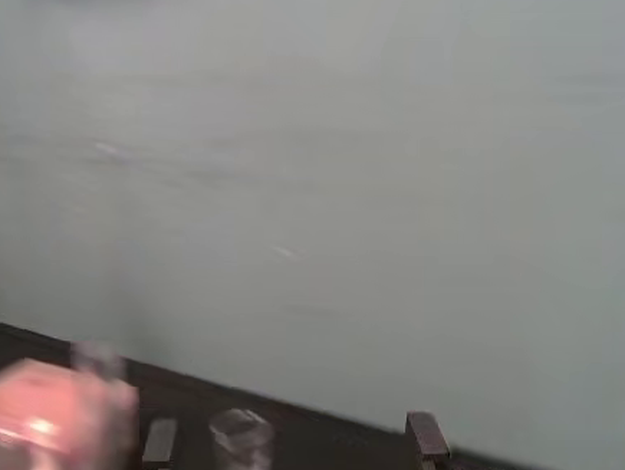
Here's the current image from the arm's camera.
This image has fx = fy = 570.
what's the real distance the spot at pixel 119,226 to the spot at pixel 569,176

About 0.681 m apart.

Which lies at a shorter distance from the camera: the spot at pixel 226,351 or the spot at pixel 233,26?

I'd say the spot at pixel 233,26.

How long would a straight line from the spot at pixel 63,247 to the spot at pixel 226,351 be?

Around 0.373 m.

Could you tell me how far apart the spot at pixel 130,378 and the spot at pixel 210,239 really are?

Somewhere around 0.332 m.

